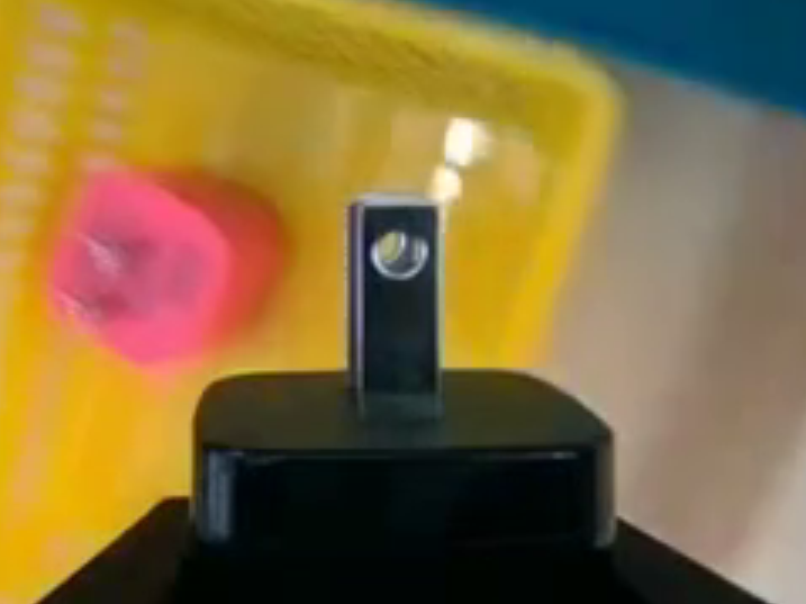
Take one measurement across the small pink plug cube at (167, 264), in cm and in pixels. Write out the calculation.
Physical size ≈ 4.3 cm
Opposite edges: (71, 216), (258, 310)
Size in the image = sqrt((258 - 71)^2 + (310 - 216)^2) = 209 px
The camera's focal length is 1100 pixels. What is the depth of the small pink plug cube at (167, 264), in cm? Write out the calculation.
Depth = focal length * physical size / size in the image = 1100 * 4.3 / 209 = 22.6 cm
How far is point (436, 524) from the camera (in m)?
0.08
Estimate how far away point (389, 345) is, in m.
0.09
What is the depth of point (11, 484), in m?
0.25
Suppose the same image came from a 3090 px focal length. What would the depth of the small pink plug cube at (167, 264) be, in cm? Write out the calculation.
Depth = focal length * physical size / size in the image = 3090 * 4.3 / 209 = 63.6 cm
